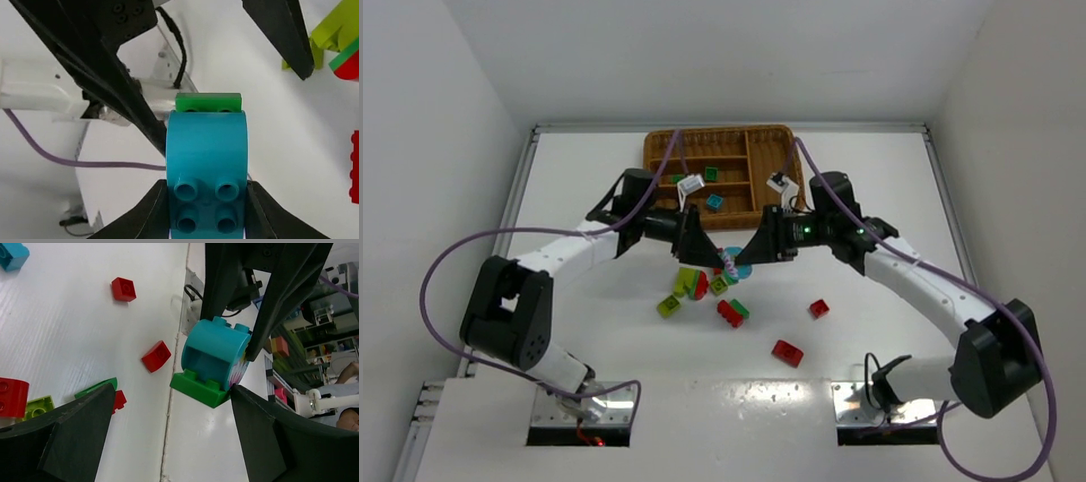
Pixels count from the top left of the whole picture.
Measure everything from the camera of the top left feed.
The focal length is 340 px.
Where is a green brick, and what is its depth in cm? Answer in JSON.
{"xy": [208, 102], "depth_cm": 16.0}
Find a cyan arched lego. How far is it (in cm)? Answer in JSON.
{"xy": [207, 173], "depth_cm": 13.2}
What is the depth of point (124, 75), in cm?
15.3
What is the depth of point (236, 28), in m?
0.46
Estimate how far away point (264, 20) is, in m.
0.19
